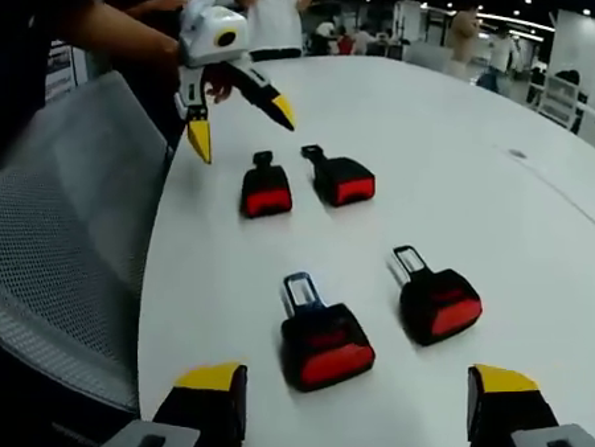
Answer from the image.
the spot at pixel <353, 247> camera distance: 25.1 centimeters
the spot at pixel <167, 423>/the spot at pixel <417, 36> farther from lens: The spot at pixel <417, 36>
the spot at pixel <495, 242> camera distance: 23.6 centimeters
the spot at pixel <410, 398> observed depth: 14.2 centimeters
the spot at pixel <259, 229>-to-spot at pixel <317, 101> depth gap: 34.6 centimeters
